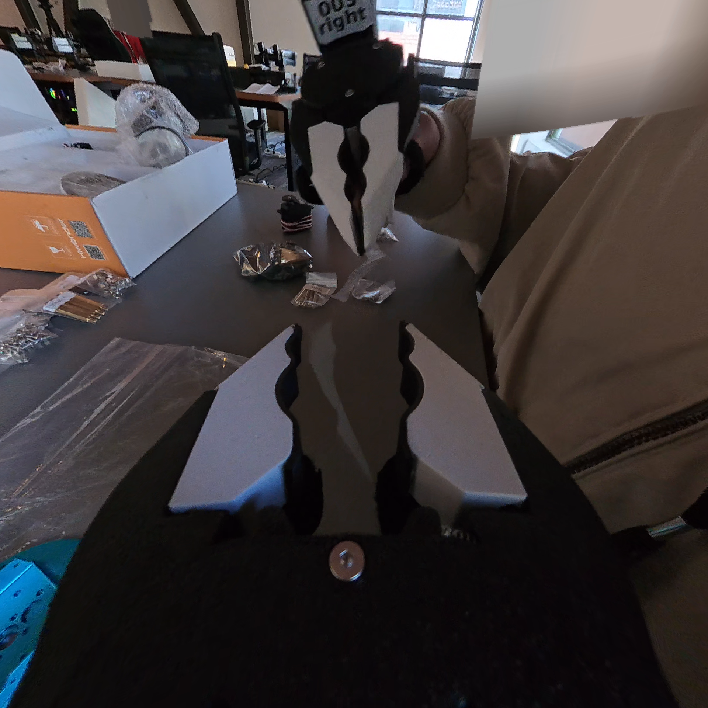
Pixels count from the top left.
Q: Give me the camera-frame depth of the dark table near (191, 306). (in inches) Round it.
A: 12 inches
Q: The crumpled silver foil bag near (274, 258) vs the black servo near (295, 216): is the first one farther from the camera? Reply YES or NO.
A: NO
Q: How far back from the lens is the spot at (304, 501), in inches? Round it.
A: 7 inches
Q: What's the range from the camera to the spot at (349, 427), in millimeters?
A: 222 millimeters
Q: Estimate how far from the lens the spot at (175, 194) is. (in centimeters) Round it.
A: 40 centimeters
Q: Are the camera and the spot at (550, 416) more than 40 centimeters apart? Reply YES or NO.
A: NO
